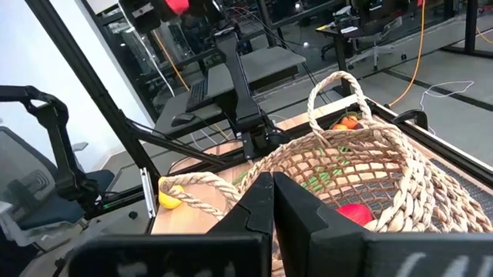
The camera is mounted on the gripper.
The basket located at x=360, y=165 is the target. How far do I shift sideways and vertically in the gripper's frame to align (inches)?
right by 7.4, then down by 6.0

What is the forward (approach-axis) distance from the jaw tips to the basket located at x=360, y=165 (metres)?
0.318

